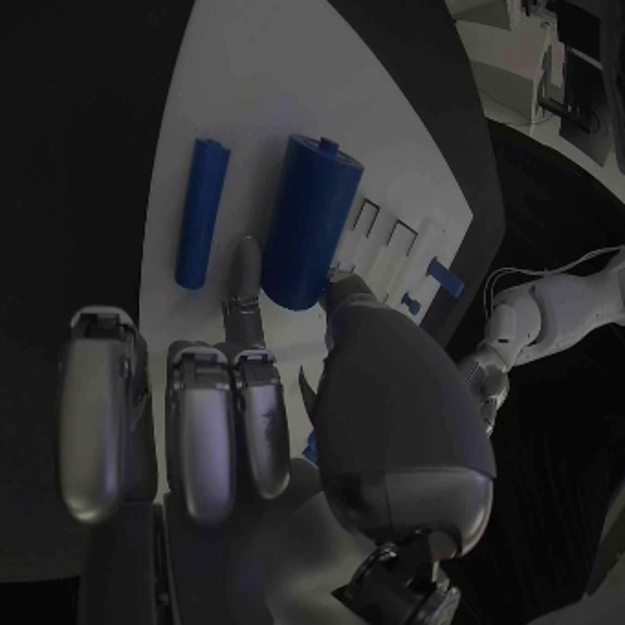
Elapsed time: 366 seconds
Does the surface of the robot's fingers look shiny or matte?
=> The robot's fingers have a smooth, shiny metallic surface.
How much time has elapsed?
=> The elapsed time is 366 seconds.
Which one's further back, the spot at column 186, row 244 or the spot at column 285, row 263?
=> The spot at column 285, row 263
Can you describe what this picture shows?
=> A grey robotic hand reaches over a white table holding blue cylinders and some white parts, with a white robot arm off to the right.
